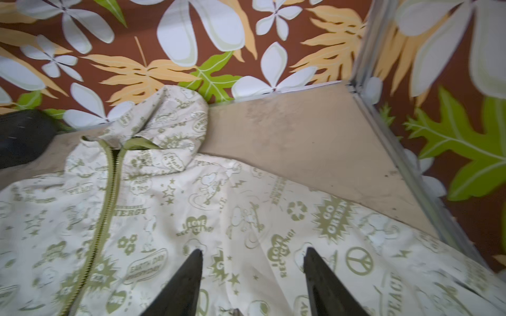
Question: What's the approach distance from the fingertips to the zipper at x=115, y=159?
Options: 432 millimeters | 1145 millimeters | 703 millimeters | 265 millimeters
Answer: 265 millimeters

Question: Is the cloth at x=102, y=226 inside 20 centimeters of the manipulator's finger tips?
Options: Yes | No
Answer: No

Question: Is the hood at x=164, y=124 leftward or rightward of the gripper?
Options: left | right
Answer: left

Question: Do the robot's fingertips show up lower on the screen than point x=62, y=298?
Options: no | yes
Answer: no

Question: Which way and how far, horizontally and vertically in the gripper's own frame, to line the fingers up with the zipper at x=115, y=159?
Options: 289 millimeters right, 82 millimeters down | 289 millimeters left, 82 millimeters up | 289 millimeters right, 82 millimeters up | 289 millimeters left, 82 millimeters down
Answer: 289 millimeters left, 82 millimeters down

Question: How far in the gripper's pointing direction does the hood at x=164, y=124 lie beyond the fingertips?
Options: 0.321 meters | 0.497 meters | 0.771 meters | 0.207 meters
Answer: 0.321 meters

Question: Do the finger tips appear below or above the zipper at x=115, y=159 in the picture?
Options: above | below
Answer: below

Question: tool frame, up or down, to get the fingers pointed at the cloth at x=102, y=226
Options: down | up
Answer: down

